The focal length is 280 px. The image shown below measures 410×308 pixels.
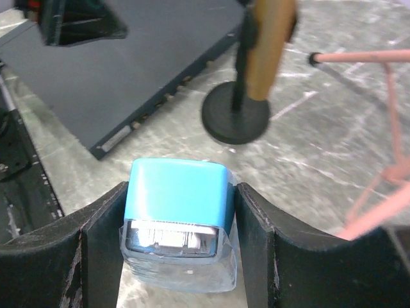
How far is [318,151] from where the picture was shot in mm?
421

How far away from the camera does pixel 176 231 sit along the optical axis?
10.6 centimetres

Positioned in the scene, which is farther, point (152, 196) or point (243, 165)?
point (243, 165)

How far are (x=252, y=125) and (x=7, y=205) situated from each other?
37.7 cm

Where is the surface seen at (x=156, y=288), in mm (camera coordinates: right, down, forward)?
(-62, 170, 350)

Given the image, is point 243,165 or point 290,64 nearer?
point 243,165

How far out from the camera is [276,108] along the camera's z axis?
451 mm

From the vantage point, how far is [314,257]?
0.050m

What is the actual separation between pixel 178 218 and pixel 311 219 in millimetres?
322

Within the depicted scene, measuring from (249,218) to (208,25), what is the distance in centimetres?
43.1

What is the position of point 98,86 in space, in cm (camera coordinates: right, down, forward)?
(-16.4, -10.4, 42.1)

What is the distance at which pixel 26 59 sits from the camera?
1.454 ft

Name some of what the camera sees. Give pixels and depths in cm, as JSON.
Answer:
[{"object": "self-inking stamp", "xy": [176, 199], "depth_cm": 10.9}]

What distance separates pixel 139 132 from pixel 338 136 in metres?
0.309

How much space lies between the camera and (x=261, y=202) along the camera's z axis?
0.363ft

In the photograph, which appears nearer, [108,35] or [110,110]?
[108,35]

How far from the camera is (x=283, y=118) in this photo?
17.45 inches

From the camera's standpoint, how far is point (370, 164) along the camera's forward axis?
412mm
